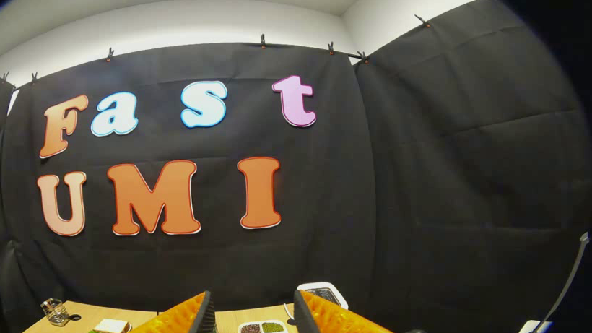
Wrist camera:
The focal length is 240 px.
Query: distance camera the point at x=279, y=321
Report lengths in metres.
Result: 0.556
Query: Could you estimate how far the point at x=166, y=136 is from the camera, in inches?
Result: 30.0
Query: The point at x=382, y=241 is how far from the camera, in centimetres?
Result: 90.9
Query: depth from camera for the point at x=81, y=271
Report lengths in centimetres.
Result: 52.1
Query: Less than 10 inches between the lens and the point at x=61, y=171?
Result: no
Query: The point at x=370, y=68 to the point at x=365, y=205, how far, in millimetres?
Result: 797
